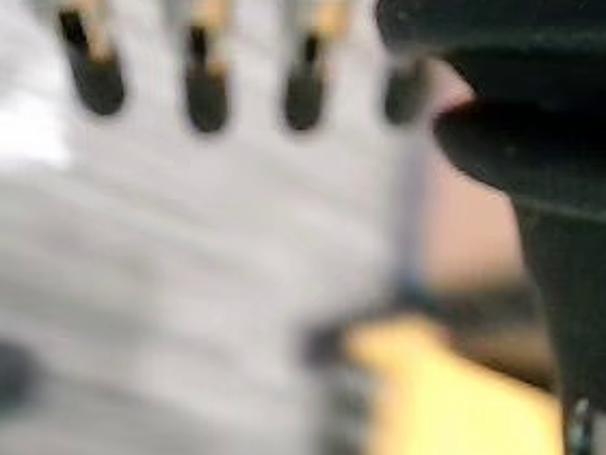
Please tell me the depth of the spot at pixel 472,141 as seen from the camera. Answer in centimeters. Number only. 6.6
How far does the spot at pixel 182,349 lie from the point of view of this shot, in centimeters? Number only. 58.0
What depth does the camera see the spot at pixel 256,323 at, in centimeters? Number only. 62.4
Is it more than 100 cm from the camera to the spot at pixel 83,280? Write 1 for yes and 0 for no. 0
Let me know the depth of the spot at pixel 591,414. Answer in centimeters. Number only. 6.4
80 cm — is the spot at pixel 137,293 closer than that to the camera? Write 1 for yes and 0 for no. 1
